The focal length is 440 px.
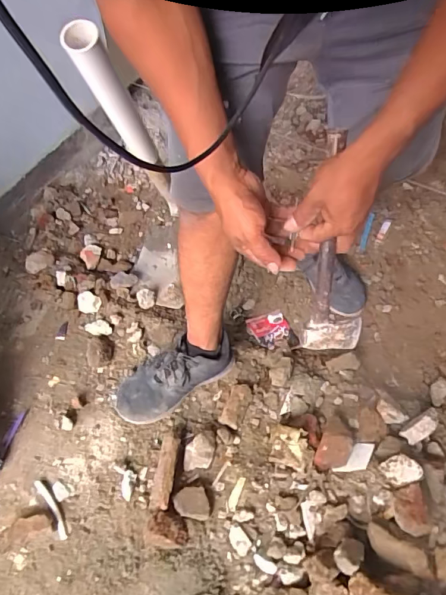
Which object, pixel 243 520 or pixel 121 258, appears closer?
pixel 243 520

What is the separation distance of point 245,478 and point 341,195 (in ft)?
1.79

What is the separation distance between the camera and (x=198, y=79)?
1.514ft

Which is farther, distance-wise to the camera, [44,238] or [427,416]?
[44,238]

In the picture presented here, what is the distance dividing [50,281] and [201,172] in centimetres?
63.5

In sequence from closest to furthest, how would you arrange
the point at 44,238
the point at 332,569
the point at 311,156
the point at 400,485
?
the point at 332,569, the point at 400,485, the point at 44,238, the point at 311,156

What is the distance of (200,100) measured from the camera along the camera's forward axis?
0.47m

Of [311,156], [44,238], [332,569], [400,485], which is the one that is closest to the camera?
[332,569]

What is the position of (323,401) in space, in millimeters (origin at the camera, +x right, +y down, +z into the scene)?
(199, 206, 869)

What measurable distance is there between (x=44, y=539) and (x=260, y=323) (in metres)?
0.59

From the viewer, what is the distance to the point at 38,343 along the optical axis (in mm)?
947

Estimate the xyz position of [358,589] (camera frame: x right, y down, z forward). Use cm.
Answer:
(20.0, 43.0, 64.6)

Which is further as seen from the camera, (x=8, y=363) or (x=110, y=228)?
(x=110, y=228)

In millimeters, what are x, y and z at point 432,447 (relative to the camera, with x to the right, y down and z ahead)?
(392, 282, 824)

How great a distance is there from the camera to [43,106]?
115.6cm

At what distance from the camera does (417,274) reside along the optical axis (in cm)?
108.0

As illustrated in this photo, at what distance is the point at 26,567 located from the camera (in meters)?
0.70

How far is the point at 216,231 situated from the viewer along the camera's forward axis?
691mm

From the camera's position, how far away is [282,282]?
1.08 m

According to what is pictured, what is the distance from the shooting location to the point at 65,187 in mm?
1195

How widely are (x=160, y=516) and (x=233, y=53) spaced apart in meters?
0.68

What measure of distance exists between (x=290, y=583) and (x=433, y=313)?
65.4 centimetres

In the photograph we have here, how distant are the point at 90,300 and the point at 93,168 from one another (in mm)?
471
